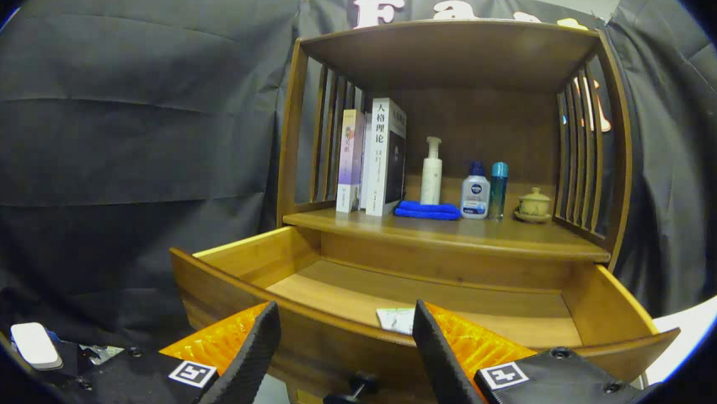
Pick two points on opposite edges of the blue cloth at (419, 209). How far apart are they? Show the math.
Physical size ≈ 12.9 cm
Edge pixels: (397, 207), (459, 213)
Apparent size = sqrt((459 - 397)^2 + (213 - 207)^2) = 62 px
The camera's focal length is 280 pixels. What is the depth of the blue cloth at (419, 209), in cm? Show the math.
Depth = focal length * physical size / apparent size = 280 * 12.9 / 62 = 58.3 cm
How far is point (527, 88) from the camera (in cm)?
54.3
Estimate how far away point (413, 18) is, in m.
1.10
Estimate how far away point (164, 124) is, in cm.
73.0
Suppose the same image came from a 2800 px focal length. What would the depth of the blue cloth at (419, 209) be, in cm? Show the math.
Depth = focal length * physical size / apparent size = 2800 * 12.9 / 62 = 582.6 cm
